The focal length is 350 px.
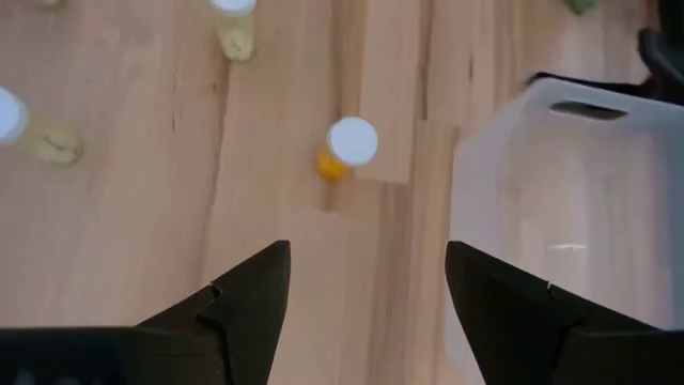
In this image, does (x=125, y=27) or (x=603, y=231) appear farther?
(x=603, y=231)

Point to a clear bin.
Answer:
(565, 203)

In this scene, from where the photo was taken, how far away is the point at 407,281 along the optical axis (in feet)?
0.82

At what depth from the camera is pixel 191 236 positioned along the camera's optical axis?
0.732 ft

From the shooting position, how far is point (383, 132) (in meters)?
0.26

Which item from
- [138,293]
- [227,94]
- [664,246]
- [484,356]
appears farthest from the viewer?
[664,246]

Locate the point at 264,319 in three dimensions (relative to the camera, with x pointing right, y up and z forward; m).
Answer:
(-0.017, -0.029, 0.080)

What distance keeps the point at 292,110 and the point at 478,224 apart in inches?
6.42

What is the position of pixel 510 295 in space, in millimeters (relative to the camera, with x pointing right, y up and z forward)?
(36, -21, 73)

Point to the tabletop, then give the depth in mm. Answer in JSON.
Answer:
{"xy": [127, 214], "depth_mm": 217}

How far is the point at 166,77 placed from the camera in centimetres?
23.4

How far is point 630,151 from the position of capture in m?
0.31

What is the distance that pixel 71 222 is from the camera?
21.0 cm

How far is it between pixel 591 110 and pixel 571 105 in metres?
0.02

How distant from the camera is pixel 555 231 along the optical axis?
0.28m

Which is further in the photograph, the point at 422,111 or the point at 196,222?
the point at 422,111

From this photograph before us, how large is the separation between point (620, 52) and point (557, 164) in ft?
0.46

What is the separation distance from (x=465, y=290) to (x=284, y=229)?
16.0 centimetres

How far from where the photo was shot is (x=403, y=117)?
0.874 feet
